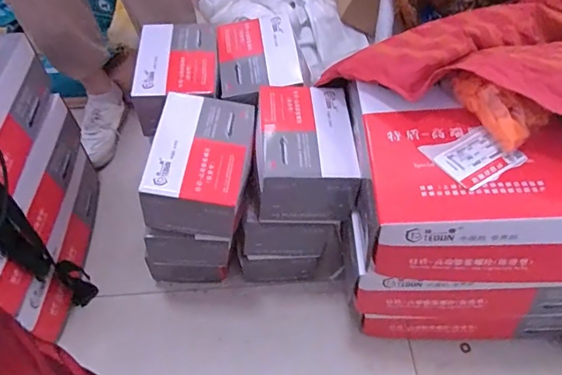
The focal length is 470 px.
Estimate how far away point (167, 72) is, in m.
0.739
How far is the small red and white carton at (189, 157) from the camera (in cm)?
71.1
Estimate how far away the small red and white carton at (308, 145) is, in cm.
70.6
